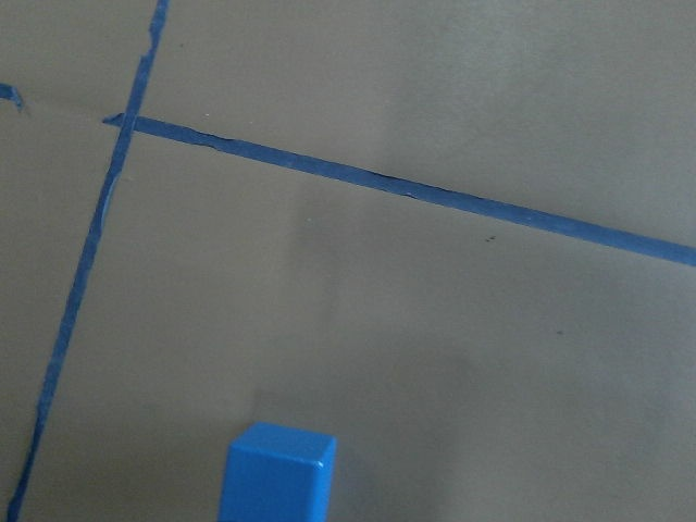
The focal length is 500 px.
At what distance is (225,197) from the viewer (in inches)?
12.49

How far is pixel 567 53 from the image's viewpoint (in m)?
0.299

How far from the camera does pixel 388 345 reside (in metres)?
0.298

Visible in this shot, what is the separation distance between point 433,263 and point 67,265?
23.4 cm

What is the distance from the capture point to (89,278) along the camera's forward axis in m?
0.324

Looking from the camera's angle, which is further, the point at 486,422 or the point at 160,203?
the point at 160,203

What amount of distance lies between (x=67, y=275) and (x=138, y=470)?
132 millimetres

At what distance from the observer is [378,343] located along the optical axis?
0.982ft

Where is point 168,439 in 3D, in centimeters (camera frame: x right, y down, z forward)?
(-11.2, 11.1, 31.0)

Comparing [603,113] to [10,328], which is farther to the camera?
[10,328]

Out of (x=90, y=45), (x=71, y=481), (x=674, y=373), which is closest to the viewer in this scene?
(x=674, y=373)

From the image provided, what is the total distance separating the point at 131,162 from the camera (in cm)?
32.7

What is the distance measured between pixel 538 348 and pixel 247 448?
17.0 centimetres

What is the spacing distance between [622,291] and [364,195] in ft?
0.519

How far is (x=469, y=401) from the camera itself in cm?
29.1

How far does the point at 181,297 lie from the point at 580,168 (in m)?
0.253

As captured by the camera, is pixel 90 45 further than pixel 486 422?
Yes

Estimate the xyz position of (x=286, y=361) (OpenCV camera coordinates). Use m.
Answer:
(-0.038, 0.062, 0.305)

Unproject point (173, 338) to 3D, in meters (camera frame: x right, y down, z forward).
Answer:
(-0.110, 0.050, 0.314)

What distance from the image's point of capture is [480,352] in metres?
0.292

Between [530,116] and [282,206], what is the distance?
0.158 m

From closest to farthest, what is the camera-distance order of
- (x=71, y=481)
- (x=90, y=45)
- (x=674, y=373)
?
1. (x=674, y=373)
2. (x=71, y=481)
3. (x=90, y=45)

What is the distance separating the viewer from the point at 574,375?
0.935 ft
